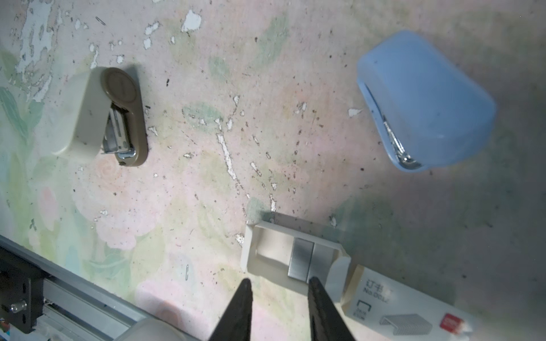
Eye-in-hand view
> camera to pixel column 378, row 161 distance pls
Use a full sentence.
The image puts pixel column 378, row 161 at a depth of 11.2 cm.
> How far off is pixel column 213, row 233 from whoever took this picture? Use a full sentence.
The distance from the camera to pixel column 213, row 233 is 14.6 cm.
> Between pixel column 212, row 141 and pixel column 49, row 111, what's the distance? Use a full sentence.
The direct distance between pixel column 212, row 141 and pixel column 49, row 111 works out to 18.4 cm.
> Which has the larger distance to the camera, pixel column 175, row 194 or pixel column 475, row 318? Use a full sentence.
Of pixel column 175, row 194 and pixel column 475, row 318, the one sitting further away is pixel column 175, row 194.
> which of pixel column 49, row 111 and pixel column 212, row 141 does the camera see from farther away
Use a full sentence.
Of the pair pixel column 49, row 111 and pixel column 212, row 141, the one farther out is pixel column 49, row 111.
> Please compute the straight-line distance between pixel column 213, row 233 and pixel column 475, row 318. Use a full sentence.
Pixel column 213, row 233 and pixel column 475, row 318 are 16.6 cm apart.
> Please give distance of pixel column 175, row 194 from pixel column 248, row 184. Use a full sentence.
The segment joining pixel column 175, row 194 and pixel column 248, row 184 has a length of 6.5 cm.
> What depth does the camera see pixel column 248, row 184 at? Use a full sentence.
The image puts pixel column 248, row 184 at a depth of 13.5 cm.
